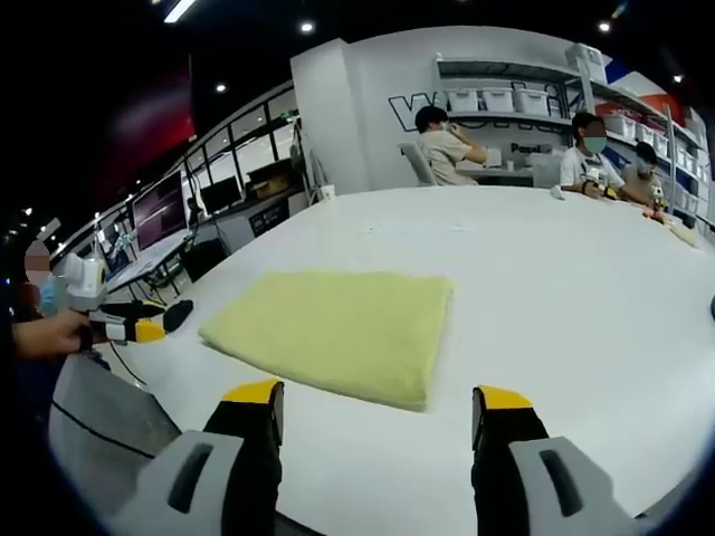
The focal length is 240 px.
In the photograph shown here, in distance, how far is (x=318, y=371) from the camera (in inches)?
9.75

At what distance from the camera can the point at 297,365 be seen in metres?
0.26

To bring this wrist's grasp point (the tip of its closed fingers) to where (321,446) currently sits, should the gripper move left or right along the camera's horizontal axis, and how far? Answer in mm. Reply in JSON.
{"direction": "left", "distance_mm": 55}

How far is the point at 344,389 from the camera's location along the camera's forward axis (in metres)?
0.22

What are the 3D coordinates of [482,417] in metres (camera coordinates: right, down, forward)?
(0.044, 0.054, 0.074)

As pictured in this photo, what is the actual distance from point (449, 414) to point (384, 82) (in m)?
3.05

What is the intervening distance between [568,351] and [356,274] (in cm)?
35.3

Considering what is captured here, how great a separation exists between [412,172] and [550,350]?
273.9 cm

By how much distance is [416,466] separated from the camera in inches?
5.60

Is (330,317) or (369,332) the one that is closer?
(369,332)

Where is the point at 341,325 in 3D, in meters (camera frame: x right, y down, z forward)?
(-0.039, 0.060, 0.310)

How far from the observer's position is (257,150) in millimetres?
3356

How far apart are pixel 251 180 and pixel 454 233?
158.81 inches

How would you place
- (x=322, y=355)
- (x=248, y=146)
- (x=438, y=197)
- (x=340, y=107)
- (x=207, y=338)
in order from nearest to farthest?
(x=322, y=355) → (x=207, y=338) → (x=438, y=197) → (x=340, y=107) → (x=248, y=146)

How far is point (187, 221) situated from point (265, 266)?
1.309ft

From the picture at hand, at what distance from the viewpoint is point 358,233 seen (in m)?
0.62

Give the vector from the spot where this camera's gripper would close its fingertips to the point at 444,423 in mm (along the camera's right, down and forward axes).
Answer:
(52, 68, 43)

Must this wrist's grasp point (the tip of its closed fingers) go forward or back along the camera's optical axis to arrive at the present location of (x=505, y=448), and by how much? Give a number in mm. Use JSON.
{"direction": "back", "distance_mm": 76}

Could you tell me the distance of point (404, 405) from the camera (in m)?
0.20

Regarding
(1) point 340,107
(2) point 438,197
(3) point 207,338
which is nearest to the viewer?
(3) point 207,338

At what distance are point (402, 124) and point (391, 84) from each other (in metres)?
0.55

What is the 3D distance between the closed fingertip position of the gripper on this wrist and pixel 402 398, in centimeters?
9.4

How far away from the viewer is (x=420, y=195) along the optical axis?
0.90 metres

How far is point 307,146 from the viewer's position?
2.34 m

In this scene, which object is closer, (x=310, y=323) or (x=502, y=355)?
(x=502, y=355)

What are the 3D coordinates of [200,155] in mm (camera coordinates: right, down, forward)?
(-3746, -2763, 3655)

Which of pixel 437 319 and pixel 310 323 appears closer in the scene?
pixel 437 319
